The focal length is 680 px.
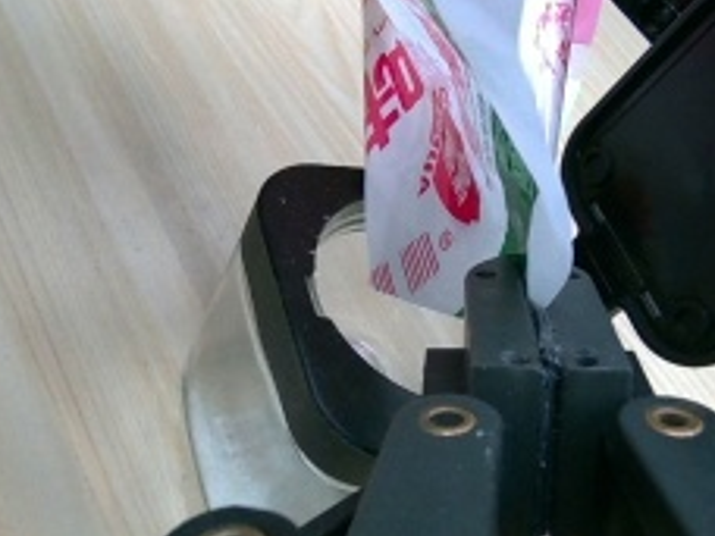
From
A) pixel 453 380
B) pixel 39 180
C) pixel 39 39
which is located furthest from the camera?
pixel 39 39

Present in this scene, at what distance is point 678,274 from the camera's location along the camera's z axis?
0.500 feet

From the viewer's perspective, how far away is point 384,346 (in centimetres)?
24.3

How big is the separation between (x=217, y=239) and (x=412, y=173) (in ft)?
0.36

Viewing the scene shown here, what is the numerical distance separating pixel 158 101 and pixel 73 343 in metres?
0.11

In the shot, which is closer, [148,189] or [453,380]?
[453,380]

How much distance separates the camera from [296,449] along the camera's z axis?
5.34 inches

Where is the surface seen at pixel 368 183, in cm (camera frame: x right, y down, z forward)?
(0.3, -2.1, 16.8)

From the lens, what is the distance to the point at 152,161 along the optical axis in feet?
0.84

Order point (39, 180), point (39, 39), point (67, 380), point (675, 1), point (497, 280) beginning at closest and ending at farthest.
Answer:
point (497, 280) → point (67, 380) → point (39, 180) → point (39, 39) → point (675, 1)

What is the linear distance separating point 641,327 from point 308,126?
18.4 centimetres

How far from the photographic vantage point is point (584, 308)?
95 millimetres

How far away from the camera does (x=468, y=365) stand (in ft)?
0.27

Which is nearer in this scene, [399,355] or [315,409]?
[315,409]

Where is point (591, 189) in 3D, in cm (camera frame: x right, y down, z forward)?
(6.3, -2.1, 17.7)

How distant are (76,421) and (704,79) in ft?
0.59

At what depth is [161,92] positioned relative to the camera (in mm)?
279

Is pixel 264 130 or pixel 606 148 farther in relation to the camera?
pixel 264 130

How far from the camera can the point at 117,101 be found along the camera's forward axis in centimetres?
26.7

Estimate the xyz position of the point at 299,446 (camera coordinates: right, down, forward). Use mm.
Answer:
(-11, 34, 134)

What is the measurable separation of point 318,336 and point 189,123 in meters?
0.17

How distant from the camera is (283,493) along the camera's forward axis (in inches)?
6.11

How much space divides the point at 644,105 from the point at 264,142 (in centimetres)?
16.4
